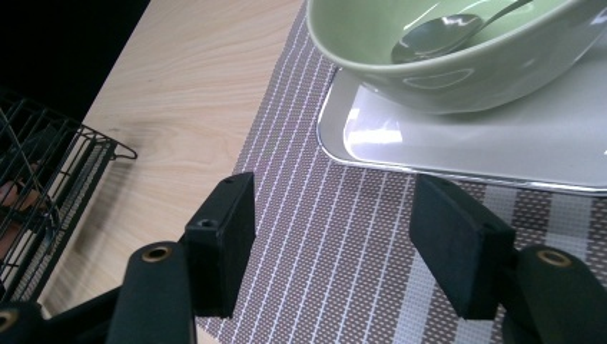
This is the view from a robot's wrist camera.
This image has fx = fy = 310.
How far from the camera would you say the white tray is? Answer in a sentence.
The camera sees the white tray at a depth of 4.9 in.

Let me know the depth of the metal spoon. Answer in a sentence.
The metal spoon is at a depth of 6.3 in.

